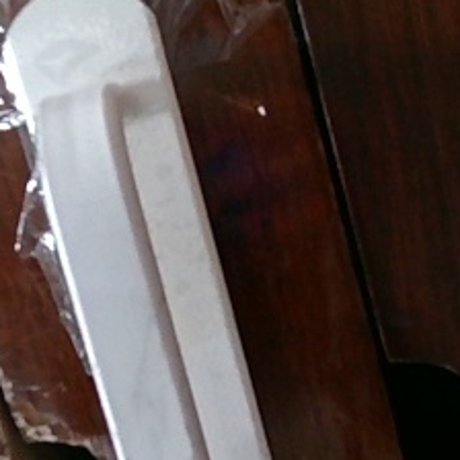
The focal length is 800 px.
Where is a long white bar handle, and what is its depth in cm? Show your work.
Pixel: (87, 70)
Opposite edges: (96, 383), (238, 343)
Size in the image = √((238 - 96)² + (383 - 343)²) = 148 px
Real size ≈ 2.7 cm
Distance from the camera = focal length × real size / size in the image = 800 × 2.7 / 148 = 14.6 cm
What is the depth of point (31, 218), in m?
0.164
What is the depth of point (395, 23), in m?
0.162
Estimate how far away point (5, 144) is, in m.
0.162
